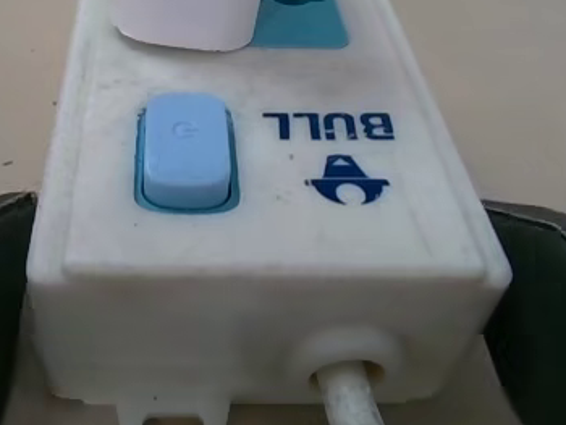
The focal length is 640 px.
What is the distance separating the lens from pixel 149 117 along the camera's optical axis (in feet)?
0.266

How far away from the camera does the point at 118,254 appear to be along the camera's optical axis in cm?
7.1

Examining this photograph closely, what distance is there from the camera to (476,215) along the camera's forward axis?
83 mm

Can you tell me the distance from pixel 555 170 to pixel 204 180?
97 mm

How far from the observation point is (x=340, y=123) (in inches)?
3.53

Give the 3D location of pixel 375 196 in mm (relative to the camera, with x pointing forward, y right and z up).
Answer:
(83, 11, 2)

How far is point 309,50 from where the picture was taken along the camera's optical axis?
99mm

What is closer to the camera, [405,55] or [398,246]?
[398,246]

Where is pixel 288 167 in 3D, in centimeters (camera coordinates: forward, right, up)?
(8.3, 0.1, 0.6)

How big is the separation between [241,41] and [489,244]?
0.148 feet

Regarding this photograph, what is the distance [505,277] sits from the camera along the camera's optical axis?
7.9 cm

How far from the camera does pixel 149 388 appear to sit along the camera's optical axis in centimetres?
8.3

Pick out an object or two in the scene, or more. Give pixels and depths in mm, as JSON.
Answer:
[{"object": "blue switch", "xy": [185, 154], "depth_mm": 78}]

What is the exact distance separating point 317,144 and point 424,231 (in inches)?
0.70

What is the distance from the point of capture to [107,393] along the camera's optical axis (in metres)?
0.083

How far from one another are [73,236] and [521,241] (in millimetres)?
55

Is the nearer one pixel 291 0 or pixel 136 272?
pixel 136 272
